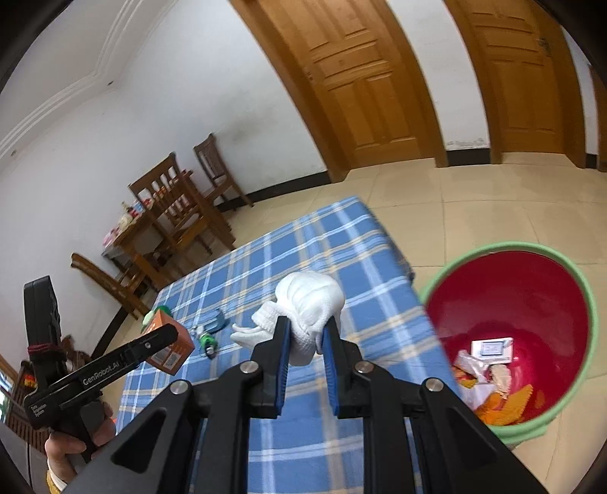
[request] If I'm looking through this camera, how far away is point (x=348, y=160), in feet? Tell me briefly.
[reply] Around 6.3 ft.
[request] Give the depth of point (x=358, y=72) relative to the camera. In feet, please. Answer in a sentence.
[reply] The depth is 4.2 ft.
[request] I want to know how far point (x=135, y=227) is from the camera. In feet, please. Tell me briefly.
[reply] Estimated at 4.1 ft.
[request] distance camera point (x=245, y=226)
In feet, please. Answer in a sentence.
[reply] I'd estimate 7.0 ft.
